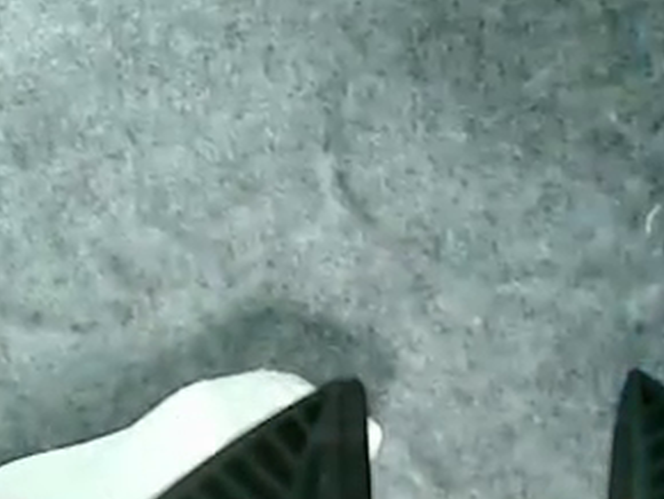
* **depth to pixel (x=323, y=143) (centimetres):** 18.6
* **line length pixel (x=296, y=346) to pixel (x=472, y=431) (centimetres):** 3.7
* **camera depth of pixel (x=131, y=371) (centimetres):** 20.0
* **Euclidean distance pixel (x=481, y=165) to pixel (x=122, y=394) (centimetres):** 8.1
